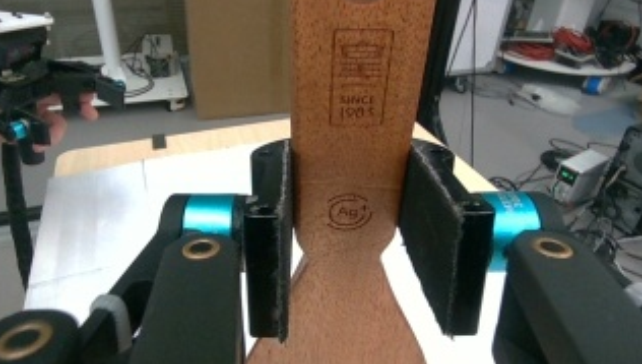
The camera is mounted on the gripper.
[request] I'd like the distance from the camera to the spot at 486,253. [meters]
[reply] roughly 0.075 meters
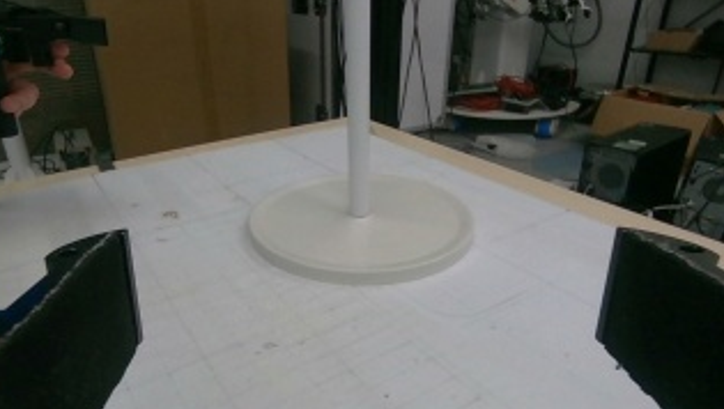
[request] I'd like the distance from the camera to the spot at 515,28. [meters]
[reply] roughly 3.074 meters
